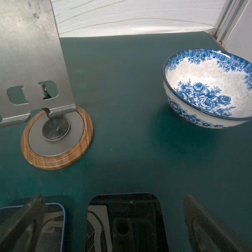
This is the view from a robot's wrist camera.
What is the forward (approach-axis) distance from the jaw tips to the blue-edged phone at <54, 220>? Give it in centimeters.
2.2 centimeters
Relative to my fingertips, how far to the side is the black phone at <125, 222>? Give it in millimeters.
14 millimeters right
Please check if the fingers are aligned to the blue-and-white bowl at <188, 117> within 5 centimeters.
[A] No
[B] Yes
A
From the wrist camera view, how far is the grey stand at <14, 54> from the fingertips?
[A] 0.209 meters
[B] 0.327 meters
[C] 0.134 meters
C
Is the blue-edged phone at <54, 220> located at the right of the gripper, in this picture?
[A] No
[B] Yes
A
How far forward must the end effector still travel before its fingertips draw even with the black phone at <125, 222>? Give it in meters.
0.020 meters
